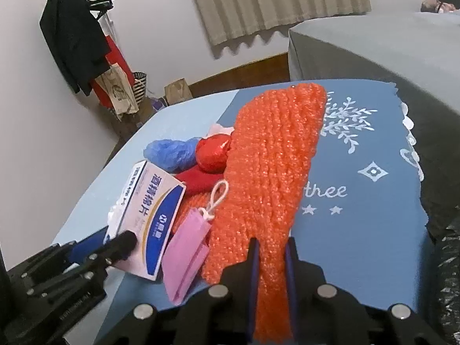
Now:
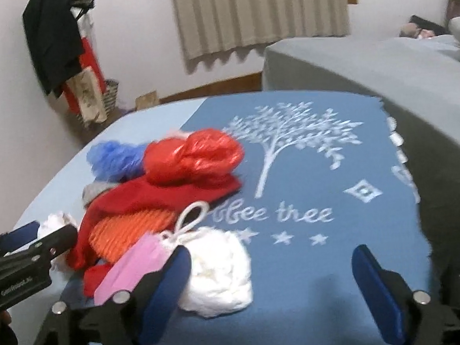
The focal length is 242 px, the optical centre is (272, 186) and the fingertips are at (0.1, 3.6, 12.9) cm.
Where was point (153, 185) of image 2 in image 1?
[205, 173]
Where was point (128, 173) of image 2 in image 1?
[182, 165]
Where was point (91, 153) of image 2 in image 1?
[148, 150]
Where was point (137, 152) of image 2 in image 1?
[187, 147]
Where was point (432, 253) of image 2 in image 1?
[428, 222]
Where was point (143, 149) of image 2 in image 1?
[192, 144]
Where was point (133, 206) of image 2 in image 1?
[190, 191]
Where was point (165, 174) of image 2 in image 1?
[215, 164]
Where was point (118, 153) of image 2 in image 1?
[172, 149]
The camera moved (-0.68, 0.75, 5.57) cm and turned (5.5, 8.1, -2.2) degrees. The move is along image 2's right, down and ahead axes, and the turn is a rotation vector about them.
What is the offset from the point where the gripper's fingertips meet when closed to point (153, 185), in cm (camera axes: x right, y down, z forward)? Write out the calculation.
In image 1: (205, 173)
Lens distortion: too large to triangulate
Estimated depth ≈ 18.8 cm
Right of the camera ≈ -10.1 cm
Down from the camera ≈ -0.1 cm
From the fingertips = (right, down, depth) - fingertips = (-10.1, -0.1, 18.8) - (0.1, 3.6, 12.9) = (-10.2, -3.7, 5.9) cm
Is that point where the fingertips would close? no
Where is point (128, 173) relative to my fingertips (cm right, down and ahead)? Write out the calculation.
In image 1: (182, 165)
Lens distortion: too large to triangulate
Estimated depth ≈ 20.7 cm
Right of the camera ≈ -14.1 cm
Down from the camera ≈ -1.3 cm
From the fingertips = (right, down, depth) - fingertips = (-14.1, -1.3, 20.7) - (0.1, 3.6, 12.9) = (-14.2, -4.9, 7.8) cm
Is that point where the fingertips would close? no
